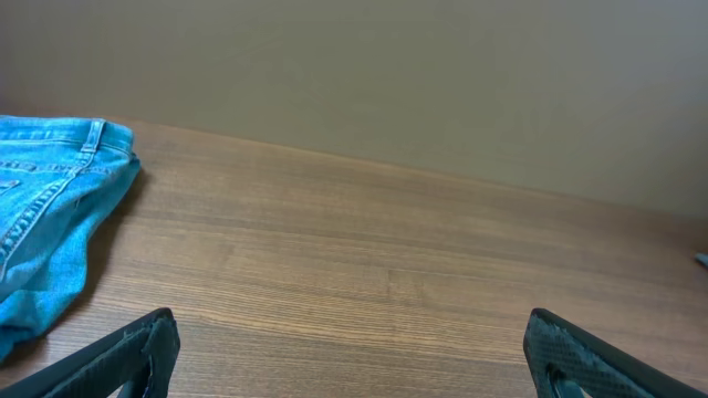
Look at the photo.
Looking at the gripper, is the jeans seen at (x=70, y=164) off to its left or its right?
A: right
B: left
B
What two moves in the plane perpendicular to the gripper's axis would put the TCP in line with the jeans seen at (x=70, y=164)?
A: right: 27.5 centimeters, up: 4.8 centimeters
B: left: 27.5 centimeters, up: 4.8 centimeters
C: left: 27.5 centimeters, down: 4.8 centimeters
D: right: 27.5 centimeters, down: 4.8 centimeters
C
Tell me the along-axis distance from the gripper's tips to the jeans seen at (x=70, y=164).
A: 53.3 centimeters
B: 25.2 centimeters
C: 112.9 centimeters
B
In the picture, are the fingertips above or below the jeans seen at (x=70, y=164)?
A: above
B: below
B
